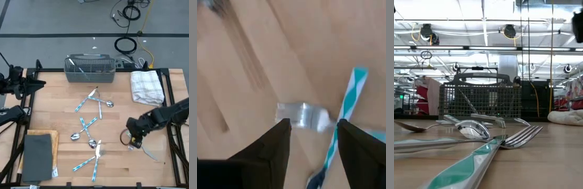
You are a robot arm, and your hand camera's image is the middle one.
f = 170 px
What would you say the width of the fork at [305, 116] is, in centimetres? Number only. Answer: 3.0
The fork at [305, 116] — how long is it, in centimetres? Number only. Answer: 7.0
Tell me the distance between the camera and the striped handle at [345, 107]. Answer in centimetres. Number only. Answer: 16.9
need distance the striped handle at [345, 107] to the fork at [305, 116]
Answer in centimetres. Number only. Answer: 5.1
